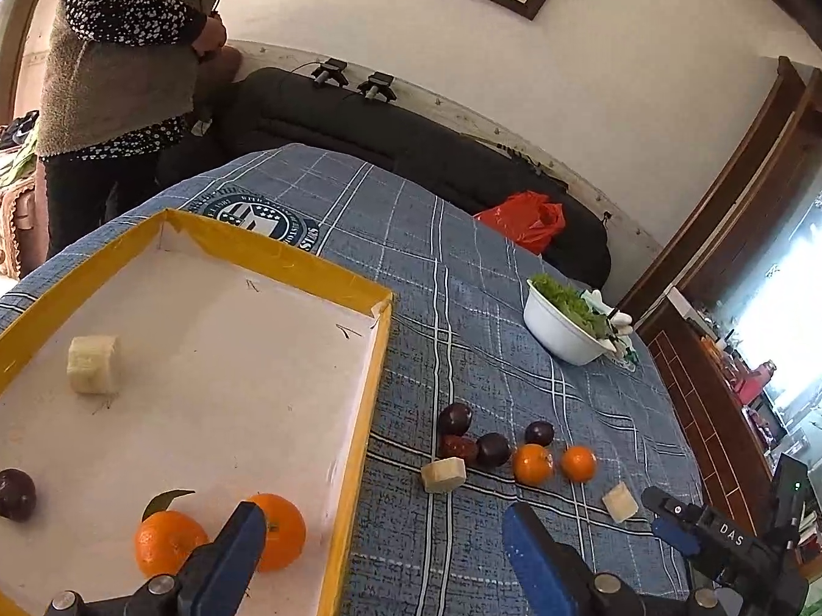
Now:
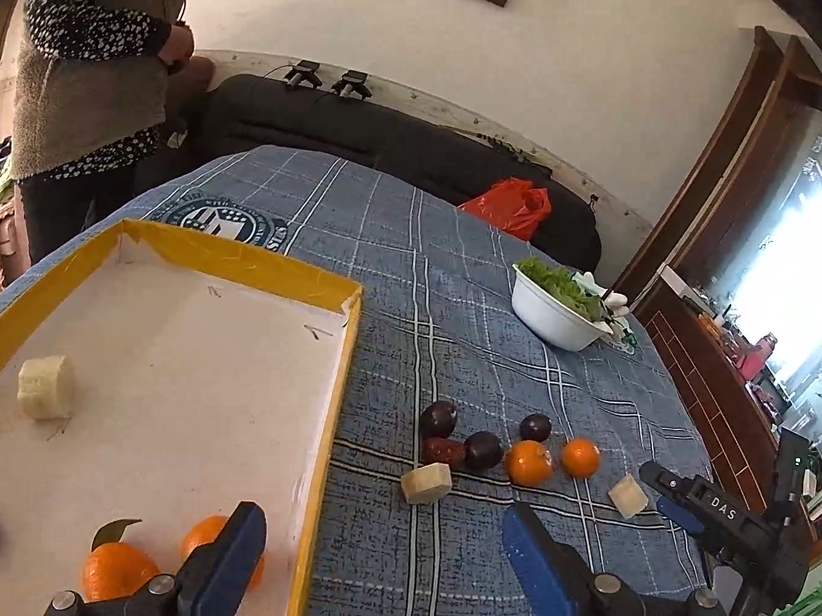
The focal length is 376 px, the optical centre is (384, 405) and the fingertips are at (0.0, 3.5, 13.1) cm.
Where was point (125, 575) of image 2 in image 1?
[180, 541]
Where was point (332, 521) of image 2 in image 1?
[360, 503]
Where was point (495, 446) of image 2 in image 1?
[503, 447]
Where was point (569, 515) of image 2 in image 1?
[565, 515]
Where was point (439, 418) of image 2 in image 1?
[456, 418]
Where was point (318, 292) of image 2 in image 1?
[349, 295]
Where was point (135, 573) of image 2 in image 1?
[190, 539]
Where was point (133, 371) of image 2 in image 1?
[176, 355]
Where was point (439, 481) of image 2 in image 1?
[455, 473]
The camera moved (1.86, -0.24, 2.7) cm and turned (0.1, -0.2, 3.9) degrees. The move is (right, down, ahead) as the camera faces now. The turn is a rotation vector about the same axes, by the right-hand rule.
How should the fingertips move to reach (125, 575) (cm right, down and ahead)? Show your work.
In image 1: (180, 541)
Lens distortion: too large to triangulate
Depth ≈ 11.2 cm
Right of the camera ≈ -10.4 cm
Down from the camera ≈ 6.8 cm
Offset = (right, down, depth) − fingertips = (-10.4, 6.8, 11.2) − (0.0, 3.5, 13.1) = (-10.4, 3.3, -1.9) cm
Is that point where the fingertips would close? no
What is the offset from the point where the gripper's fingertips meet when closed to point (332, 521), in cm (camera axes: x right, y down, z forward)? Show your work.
In image 1: (360, 503)
Lens distortion: small
Corrected for the turn = (360, 503) rotated by (-0.1, 0.2, -3.9) degrees = (368, 505)
Parallax in x = 368 − 332 = 36 px
Pixels from centre = 368 − 384 = -16 px
Depth = (focal length × move right − pixels from centre × move ahead) ÷ parallax = (376 × 1.86 − (-16) × 2.7) ÷ 36 = (699.36 − (-43.2)) ÷ 36 = 742.56 ÷ 36 = 20.6 cm
Right of the camera ≈ -3.0 cm
Down from the camera ≈ 6.6 cm
Offset = (right, down, depth) − fingertips = (-3.0, 6.6, 20.6) − (0.0, 3.5, 13.1) = (-3.0, 3.1, 7.5) cm
Is that point where the fingertips would close? no
